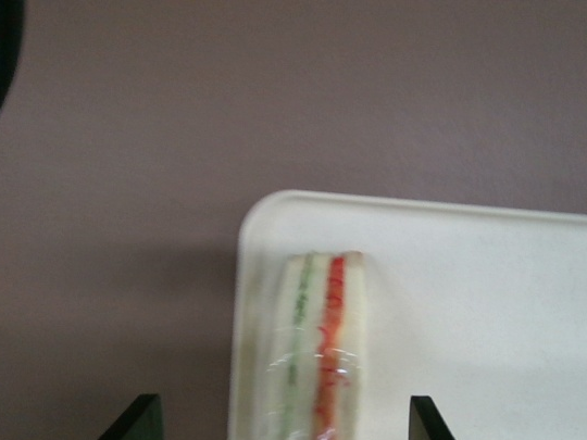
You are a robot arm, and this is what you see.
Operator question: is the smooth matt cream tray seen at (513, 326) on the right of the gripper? Yes.
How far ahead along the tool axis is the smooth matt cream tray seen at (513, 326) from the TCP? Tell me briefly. Roughly 10.9 cm.
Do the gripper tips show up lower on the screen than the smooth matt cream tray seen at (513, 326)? Yes.
